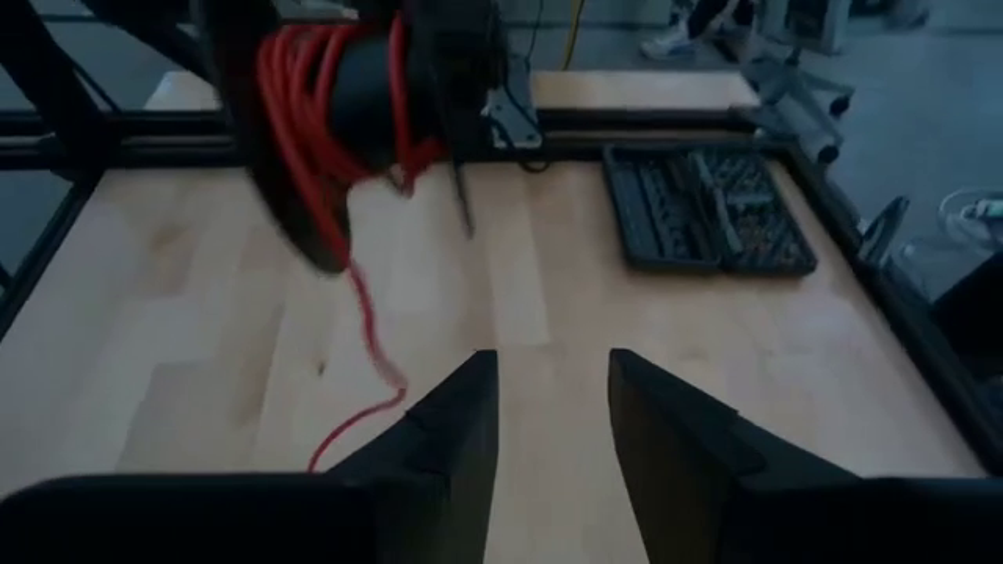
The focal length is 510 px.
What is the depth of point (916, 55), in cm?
253.8
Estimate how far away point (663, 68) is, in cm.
223.6
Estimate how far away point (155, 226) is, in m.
0.458
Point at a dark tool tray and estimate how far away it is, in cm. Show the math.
Pixel: (706, 220)
Endpoints: (614, 204), (787, 211)
Apparent span = sqrt((787 - 614)**2 + (211 - 204)**2) = 173 px
Real span ~ 17.3 cm
Depth = focal length * real span / apparent span = 510 * 17.3 / 173 = 51.0 cm
